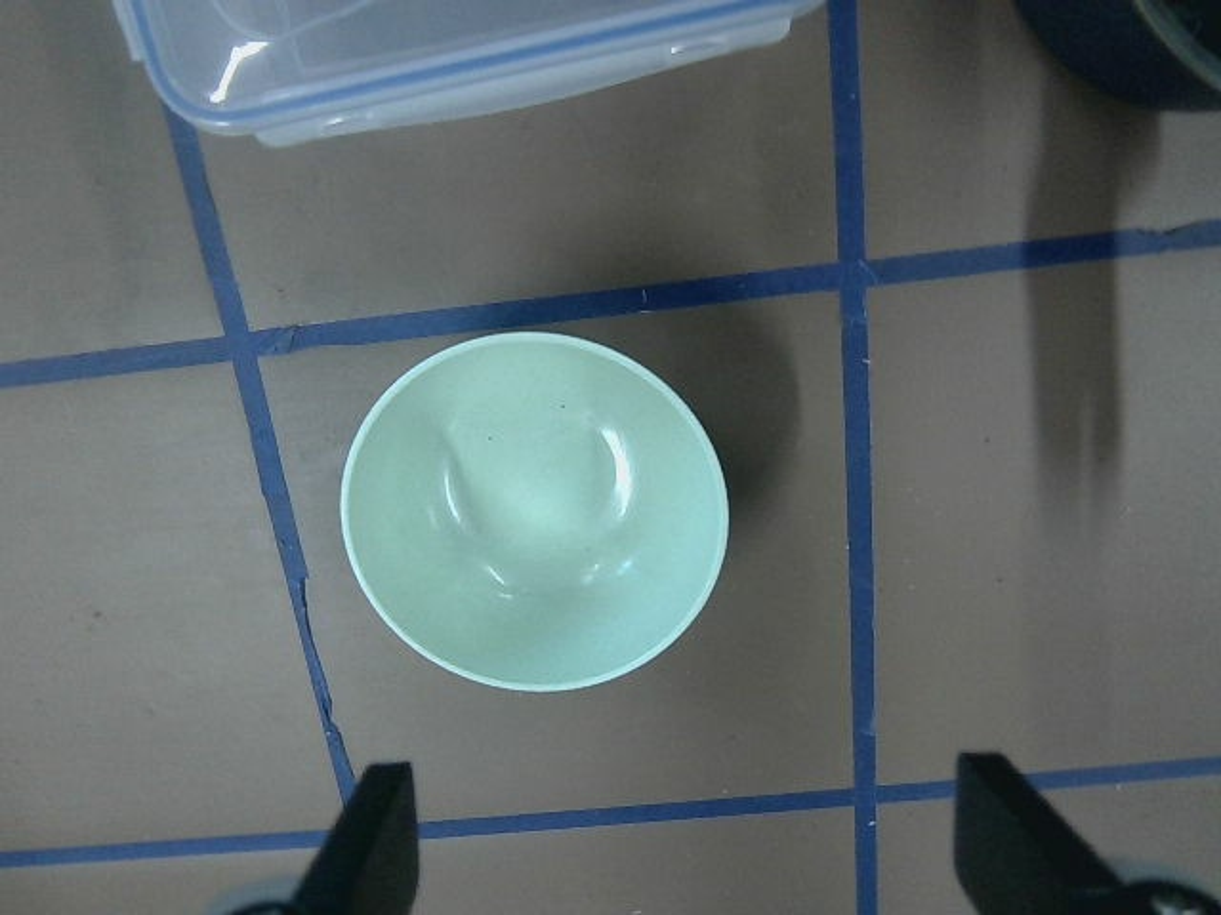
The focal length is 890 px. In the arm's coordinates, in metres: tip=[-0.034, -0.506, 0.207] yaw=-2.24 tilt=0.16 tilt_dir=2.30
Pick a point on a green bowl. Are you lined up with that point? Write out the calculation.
Green bowl: at (537, 506)
Spot straight below the gripper: (658, 477)
Offset right in the image ~ -0.051 m
Offset up in the image ~ -0.018 m
Image right, in the arm's axes = (cos(yaw), sin(yaw)) = (cos(-2.24), sin(-2.24)) = (-0.620, -0.784)
Image up, in the arm's axes = (-sin(yaw), cos(yaw)) = (0.784, -0.620)
Move = offset right * image right + offset up * image up = -0.051 * (-0.620, -0.784) + (-0.018) * (0.784, -0.620) = (0.018, 0.051) m
Target = tip + move = (-0.034, -0.506) + (0.018, 0.051) = (-0.016, -0.455) m
Length of the move = sqrt(0.018**2 + 0.051**2) = 0.054 m
Lined up (within 0.02 m)? 0.054 >= 0.02, so no
